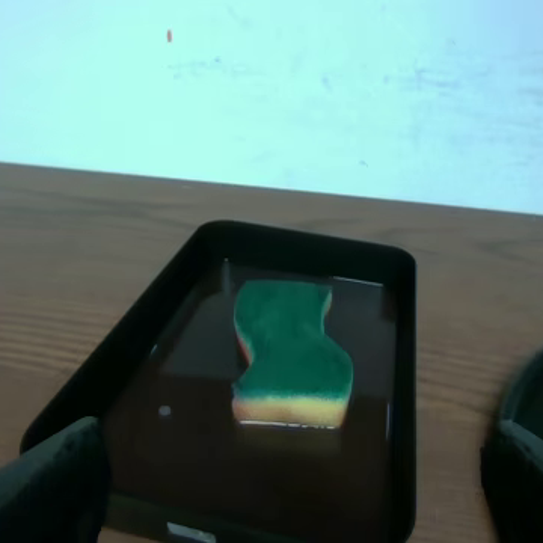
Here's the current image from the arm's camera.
(1) Is the sponge less than 6 inches wide from edge to edge?
Solution: yes
(2) In camera terms, the target is the wet-looking rectangular tray seen at <222, 480>: what left/right, up/down and forward/back move should the sponge seen at <291, 389> make to get there?
Solution: 1.5 inches left, 1.7 inches down, 0.8 inches back
